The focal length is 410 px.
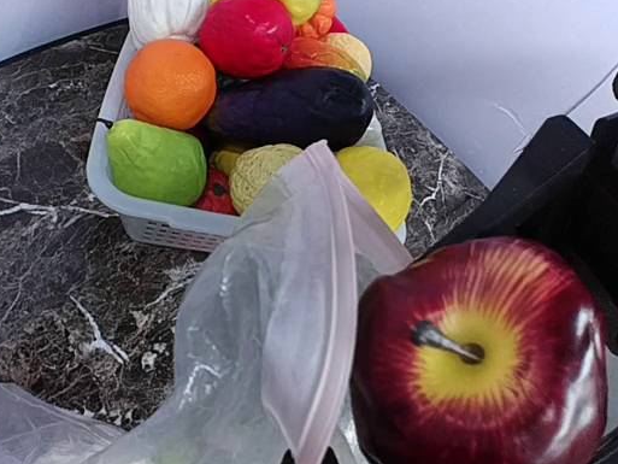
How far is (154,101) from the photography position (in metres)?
0.274

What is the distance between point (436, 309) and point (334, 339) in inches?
0.88

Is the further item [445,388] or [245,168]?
[245,168]

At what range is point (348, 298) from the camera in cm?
8.9

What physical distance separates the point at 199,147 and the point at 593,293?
263 millimetres

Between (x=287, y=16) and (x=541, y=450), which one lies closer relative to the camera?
(x=541, y=450)

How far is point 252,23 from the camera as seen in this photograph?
0.933 feet

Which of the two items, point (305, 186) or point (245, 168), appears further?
point (245, 168)

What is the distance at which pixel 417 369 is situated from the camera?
0.077 metres

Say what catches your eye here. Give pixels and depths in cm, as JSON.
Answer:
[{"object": "red apple", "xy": [477, 370], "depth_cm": 7.3}, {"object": "zipper", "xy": [342, 316], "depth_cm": 8.7}]

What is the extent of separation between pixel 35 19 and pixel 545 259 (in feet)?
1.845

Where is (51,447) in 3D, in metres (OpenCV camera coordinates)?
(-0.178, 0.148, 0.220)

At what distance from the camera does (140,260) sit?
340 millimetres

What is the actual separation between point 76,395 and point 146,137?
19.5cm

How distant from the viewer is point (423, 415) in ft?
0.239

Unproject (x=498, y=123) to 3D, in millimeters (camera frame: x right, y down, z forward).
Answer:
(356, -206, 708)

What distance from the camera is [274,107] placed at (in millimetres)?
309

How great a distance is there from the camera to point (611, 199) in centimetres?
11.6
